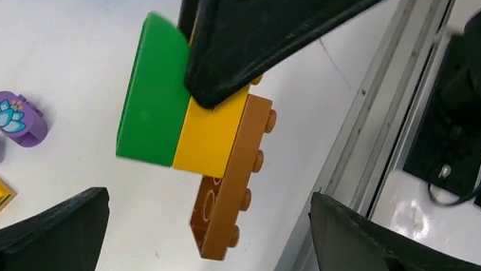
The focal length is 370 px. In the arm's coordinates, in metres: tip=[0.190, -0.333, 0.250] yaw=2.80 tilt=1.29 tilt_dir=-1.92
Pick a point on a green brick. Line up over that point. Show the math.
Green brick: at (157, 95)
Going straight down, the gripper lands at: (206, 200)
Error right in the picture: about -0.016 m
Error up in the picture: about 0.023 m
Picture right, in the arm's axes = (cos(yaw), sin(yaw)) = (cos(2.80), sin(2.80)) = (-0.942, 0.335)
Picture up, in the arm's axes = (-sin(yaw), cos(yaw)) = (-0.335, -0.942)
Move = error right * picture right + error up * picture up = -0.016 * (-0.942, 0.335) + 0.023 * (-0.335, -0.942) = (0.007, -0.027) m
New position = tip + move = (0.190, -0.333) + (0.007, -0.027) = (0.197, -0.360) m
Distance to move = sqrt(0.007^2 + (-0.027)^2) = 0.028 m
Lined up before the move (within 0.02 m)? 0.028 >= 0.02, so no
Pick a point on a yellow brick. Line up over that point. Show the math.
Yellow brick: at (208, 133)
Going straight down, the gripper lands at: (206, 200)
Error right in the picture: about 0.000 m
Error up in the picture: about 0.015 m
Picture right, in the arm's axes = (cos(yaw), sin(yaw)) = (cos(2.80), sin(2.80)) = (-0.942, 0.335)
Picture up, in the arm's axes = (-sin(yaw), cos(yaw)) = (-0.335, -0.942)
Move = error right * picture right + error up * picture up = 0.000 * (-0.942, 0.335) + 0.015 * (-0.335, -0.942) = (-0.005, -0.014) m
New position = tip + move = (0.190, -0.333) + (-0.005, -0.014) = (0.185, -0.347) m
Distance to move = sqrt((-0.005)^2 + (-0.014)^2) = 0.015 m
Lined up before the move (within 0.02 m)? 0.015 < 0.02, so yes
